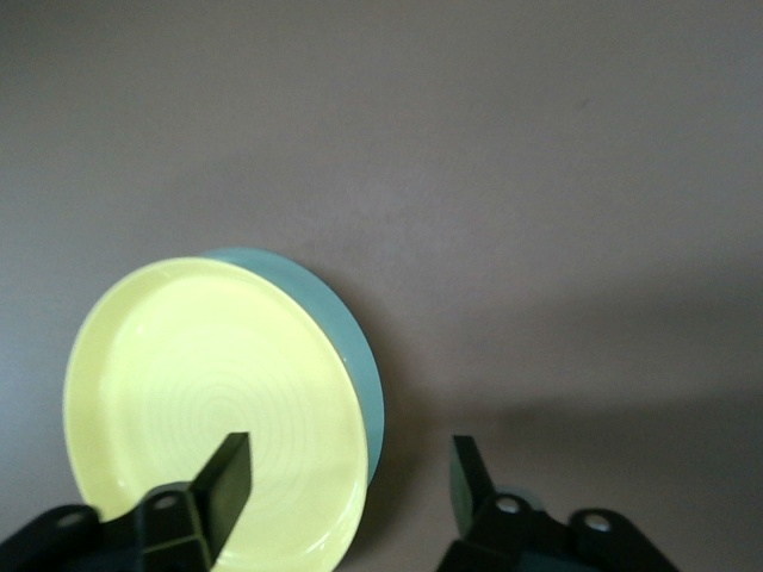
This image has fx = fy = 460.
[request] how much distance between gripper fingers and the yellow plate located at 194,352
(in centimeters)
[reply] about 13.7cm
